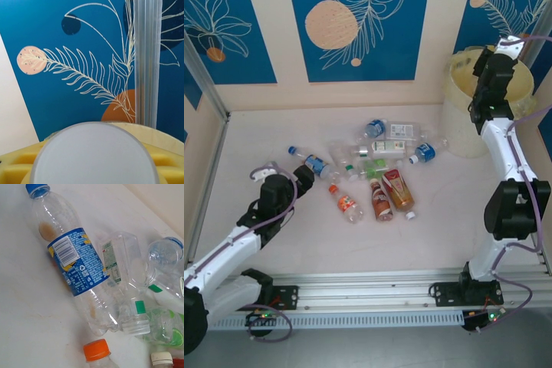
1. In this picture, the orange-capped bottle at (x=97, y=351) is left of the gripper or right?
right
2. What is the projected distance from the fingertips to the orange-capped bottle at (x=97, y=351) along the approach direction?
roughly 8.3 cm
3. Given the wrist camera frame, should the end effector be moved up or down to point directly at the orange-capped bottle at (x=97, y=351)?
down
